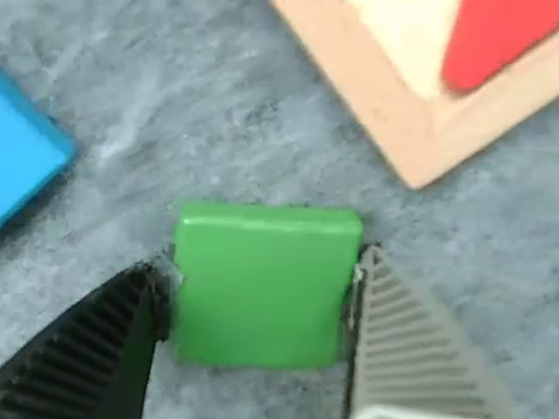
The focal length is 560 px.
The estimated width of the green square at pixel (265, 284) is 0.03 m.
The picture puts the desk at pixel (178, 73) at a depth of 0.10 m.
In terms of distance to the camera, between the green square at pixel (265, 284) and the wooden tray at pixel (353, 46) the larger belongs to the green square.
